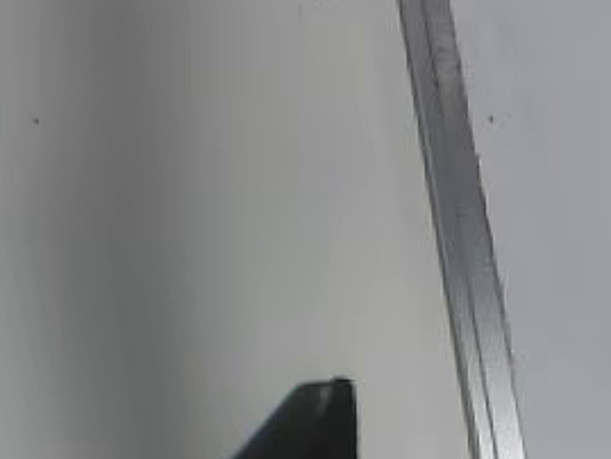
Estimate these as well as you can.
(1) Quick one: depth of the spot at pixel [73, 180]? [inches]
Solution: 16.4 in
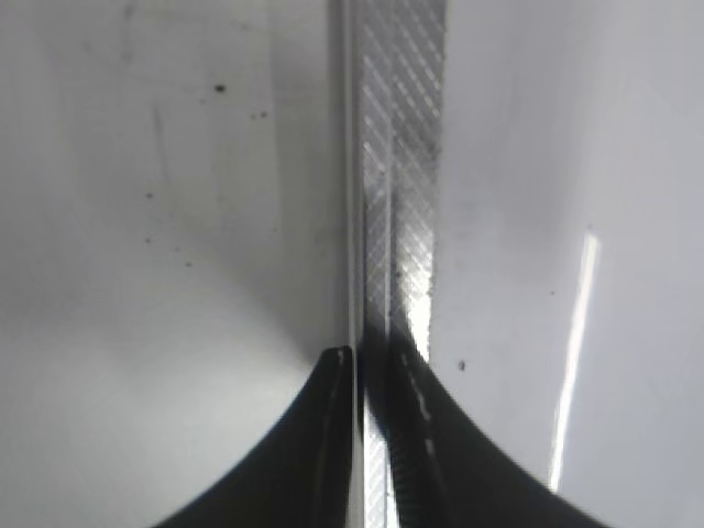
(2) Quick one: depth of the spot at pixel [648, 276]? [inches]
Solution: 5.3 in
